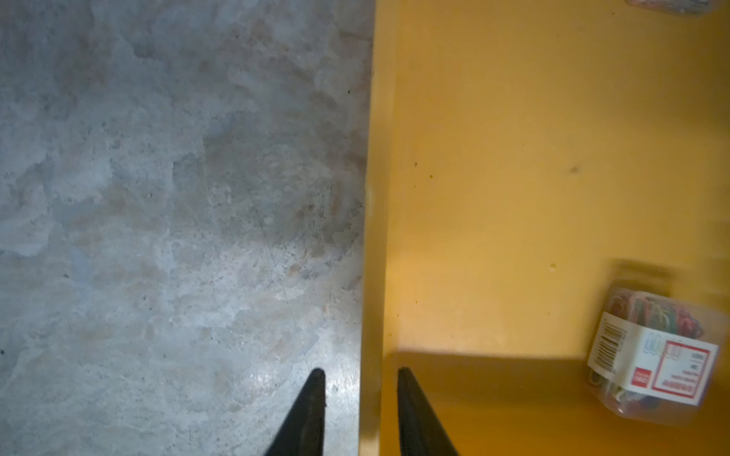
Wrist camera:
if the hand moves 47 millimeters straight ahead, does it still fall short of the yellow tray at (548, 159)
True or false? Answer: True
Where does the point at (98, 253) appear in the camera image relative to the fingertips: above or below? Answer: Above
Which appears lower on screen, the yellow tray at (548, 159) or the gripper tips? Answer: The gripper tips
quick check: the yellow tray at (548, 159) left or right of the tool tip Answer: Right
